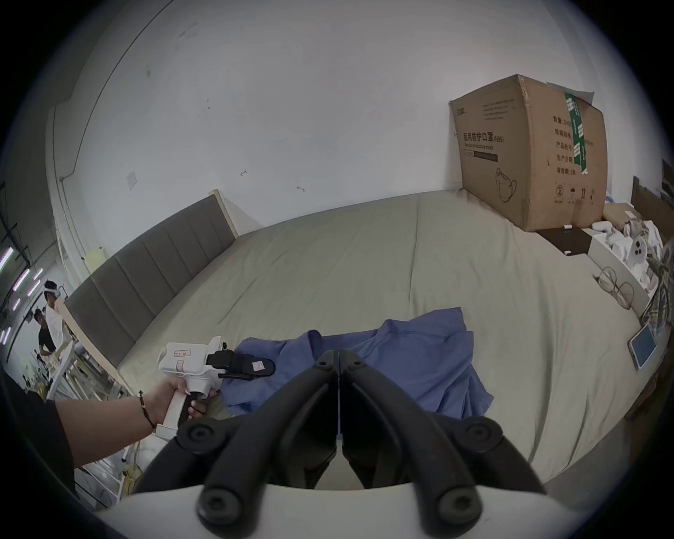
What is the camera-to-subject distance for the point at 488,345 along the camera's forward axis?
24.2cm

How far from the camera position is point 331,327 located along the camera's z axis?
378mm

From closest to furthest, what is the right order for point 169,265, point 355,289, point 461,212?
point 355,289, point 461,212, point 169,265

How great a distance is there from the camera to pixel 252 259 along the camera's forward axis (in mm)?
814

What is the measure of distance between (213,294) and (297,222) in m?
0.616

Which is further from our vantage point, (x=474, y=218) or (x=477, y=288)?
(x=474, y=218)

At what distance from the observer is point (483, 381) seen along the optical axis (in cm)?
20.1

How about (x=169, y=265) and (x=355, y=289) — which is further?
(x=169, y=265)

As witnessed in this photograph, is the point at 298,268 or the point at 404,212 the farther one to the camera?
the point at 404,212

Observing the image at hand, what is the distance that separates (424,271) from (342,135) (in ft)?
2.849

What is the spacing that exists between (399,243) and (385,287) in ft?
0.662

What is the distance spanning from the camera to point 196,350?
30.4 centimetres

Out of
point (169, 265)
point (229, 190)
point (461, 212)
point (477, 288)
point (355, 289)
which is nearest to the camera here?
point (477, 288)

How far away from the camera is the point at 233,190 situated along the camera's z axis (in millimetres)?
1154

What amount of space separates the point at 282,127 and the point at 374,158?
1.778ft

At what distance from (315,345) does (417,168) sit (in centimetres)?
102.8

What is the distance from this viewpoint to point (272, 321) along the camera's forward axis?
0.439 metres

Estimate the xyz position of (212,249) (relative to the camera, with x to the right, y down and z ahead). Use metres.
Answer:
(-0.771, -0.125, 1.079)

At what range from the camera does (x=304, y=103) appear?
32.11 inches

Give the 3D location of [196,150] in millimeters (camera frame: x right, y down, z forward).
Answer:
(-980, -831, 998)

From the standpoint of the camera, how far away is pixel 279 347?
34.7cm

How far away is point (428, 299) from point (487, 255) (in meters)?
0.227

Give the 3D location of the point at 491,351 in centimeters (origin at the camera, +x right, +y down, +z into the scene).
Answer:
(24.0, 12.7, 23.2)
